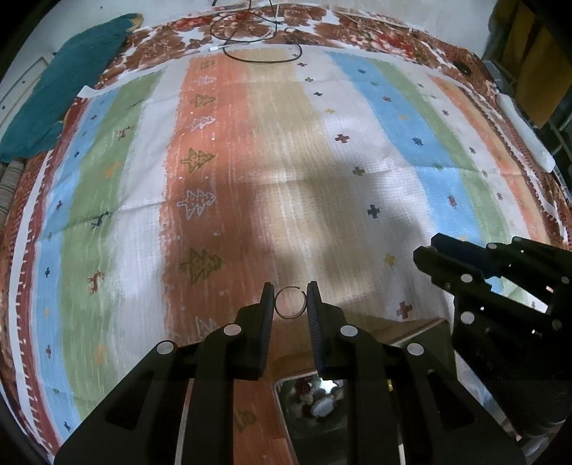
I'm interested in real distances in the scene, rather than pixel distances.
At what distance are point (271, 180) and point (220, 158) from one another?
0.231ft

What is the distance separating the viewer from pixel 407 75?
40.5cm

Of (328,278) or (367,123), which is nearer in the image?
(328,278)

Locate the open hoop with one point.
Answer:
(290,302)

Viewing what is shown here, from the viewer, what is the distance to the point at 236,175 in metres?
0.235

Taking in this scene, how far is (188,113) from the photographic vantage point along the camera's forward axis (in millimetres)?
269

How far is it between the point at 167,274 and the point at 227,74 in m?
0.360

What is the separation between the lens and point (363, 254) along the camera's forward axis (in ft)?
0.708

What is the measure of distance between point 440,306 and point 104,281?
372 mm

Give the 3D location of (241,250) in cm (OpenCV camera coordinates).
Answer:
(-4.6, 1.4, 20.4)

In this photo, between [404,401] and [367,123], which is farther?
[367,123]

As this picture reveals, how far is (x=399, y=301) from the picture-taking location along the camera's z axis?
20.0 cm

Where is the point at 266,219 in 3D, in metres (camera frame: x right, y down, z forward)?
(-0.023, -0.017, 0.219)

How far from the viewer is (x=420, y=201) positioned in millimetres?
243

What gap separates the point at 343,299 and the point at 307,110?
262mm

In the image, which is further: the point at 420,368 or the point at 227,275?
the point at 227,275

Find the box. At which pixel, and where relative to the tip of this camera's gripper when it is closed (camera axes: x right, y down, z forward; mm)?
(311, 397), offset (19, 103, 20)

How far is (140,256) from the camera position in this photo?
0.188m

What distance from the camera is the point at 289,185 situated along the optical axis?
236 mm
